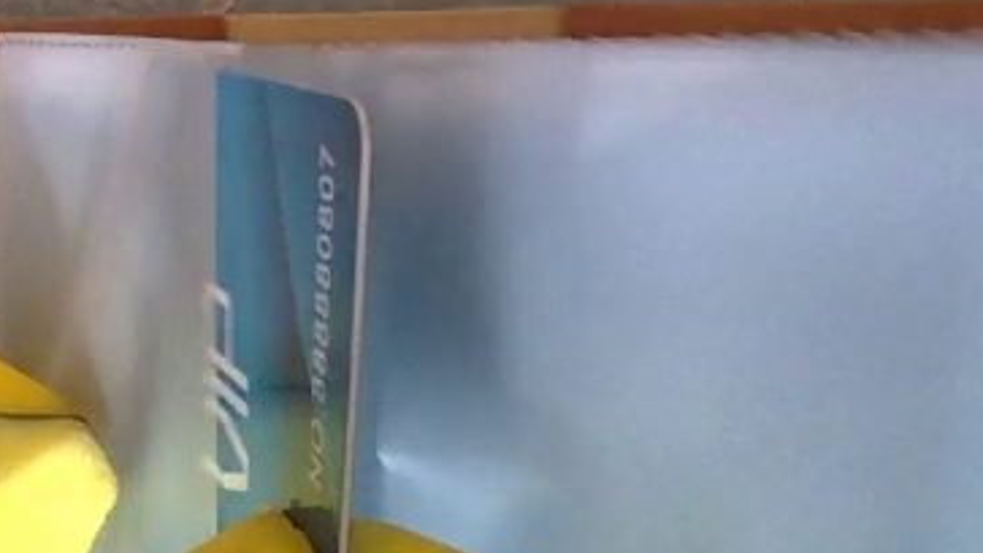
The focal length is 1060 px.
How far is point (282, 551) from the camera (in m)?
0.083
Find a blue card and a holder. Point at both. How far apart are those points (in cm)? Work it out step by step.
Blue card: pixel (296, 264), depth ≈ 9.2 cm
Holder: pixel (767, 351), depth ≈ 8.5 cm
Difference across the image ≈ 3.9 cm
Depth difference = 9.2 - 8.5 = 0.7 cm
Straight-line distance = √(difference across the image² + depth difference²) = √(3.9² + 0.7²) = 4.0 cm
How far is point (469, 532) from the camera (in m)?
0.104
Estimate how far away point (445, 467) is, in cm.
10.5
